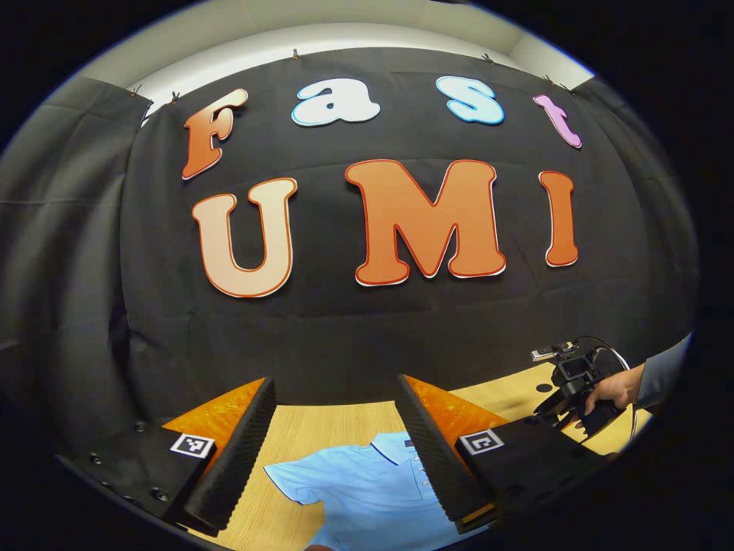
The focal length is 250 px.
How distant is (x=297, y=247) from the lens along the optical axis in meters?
0.550

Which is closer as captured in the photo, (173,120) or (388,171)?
(388,171)

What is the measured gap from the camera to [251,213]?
1.858 feet

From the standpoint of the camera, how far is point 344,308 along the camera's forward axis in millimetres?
554

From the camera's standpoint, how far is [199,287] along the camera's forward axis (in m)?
0.568

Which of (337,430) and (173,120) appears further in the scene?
(173,120)

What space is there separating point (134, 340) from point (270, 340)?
0.498m

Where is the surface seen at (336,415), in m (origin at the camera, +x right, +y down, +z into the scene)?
(-0.068, 0.420, 0.544)

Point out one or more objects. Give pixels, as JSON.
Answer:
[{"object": "shirt", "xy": [371, 490]}]

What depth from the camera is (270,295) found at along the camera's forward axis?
0.556 meters

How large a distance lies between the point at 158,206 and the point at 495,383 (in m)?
1.276

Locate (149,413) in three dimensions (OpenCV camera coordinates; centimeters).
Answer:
(-72.5, 55.1, 44.8)

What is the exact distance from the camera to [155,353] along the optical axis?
1.692 feet

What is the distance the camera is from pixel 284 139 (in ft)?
1.867

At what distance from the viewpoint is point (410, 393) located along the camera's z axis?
120 millimetres

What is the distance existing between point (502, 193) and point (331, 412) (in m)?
0.790

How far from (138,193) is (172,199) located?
18.0 cm
